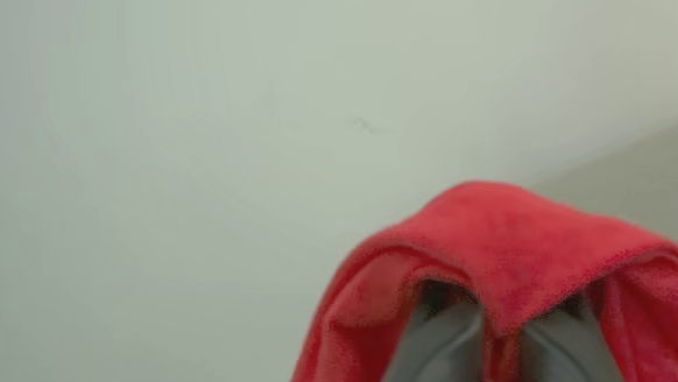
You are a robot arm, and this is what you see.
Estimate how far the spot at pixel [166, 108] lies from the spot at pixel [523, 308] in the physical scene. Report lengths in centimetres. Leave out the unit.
56
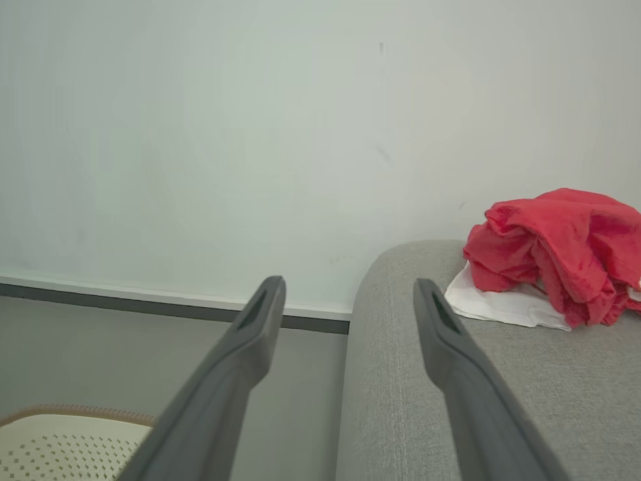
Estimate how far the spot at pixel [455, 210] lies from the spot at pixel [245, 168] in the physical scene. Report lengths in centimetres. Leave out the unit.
40
